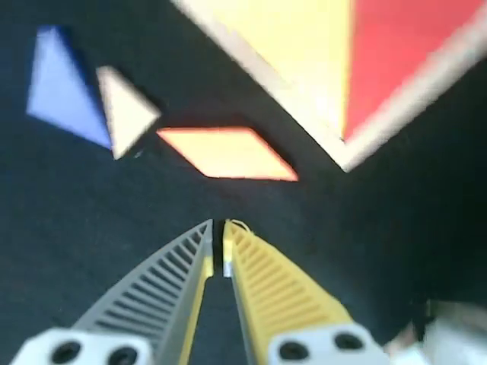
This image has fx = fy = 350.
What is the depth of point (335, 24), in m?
0.159
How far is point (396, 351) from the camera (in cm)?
22.5
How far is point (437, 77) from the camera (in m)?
0.164
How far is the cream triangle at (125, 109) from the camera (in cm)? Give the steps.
Real span: about 2.6 cm
Opposite edges: (105, 113), (152, 104)
Apparent span = sqrt((152 - 105)^2 + (113 - 104)^2) = 48 px
Distance from the camera = focal length * real span / apparent span = 350 * 2.6 / 48 = 19.0 cm
